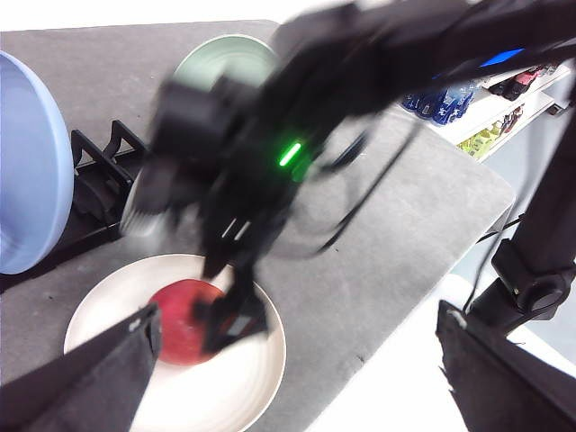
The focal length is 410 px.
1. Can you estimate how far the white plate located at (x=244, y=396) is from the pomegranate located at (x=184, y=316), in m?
Straight line: 0.100 m.
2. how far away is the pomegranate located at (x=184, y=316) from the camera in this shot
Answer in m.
Its depth is about 0.368 m.
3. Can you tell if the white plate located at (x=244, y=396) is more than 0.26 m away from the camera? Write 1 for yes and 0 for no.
1
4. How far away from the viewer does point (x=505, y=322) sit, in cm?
Looks like 53.0 cm.
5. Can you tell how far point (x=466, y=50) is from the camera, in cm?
It's about 22.9 cm away.
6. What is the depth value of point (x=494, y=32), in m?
About 0.222 m.
